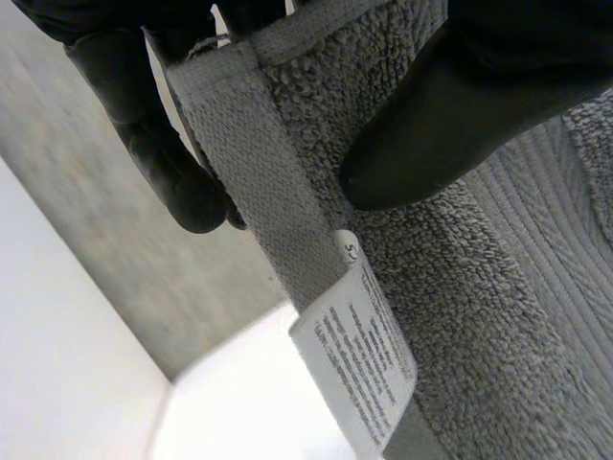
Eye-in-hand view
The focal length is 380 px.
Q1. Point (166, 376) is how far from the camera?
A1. Depth: 65 cm.

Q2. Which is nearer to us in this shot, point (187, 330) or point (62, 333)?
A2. Looks like point (62, 333).

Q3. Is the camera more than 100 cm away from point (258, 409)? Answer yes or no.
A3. No.

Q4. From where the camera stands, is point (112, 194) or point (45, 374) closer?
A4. Point (45, 374), it seems.

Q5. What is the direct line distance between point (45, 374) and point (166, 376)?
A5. Best guess: 26 cm.

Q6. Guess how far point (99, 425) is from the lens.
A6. 43 cm from the camera.

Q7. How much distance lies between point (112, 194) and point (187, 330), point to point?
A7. Somewhere around 26 cm.

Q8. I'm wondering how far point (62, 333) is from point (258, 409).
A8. Just about 27 cm.

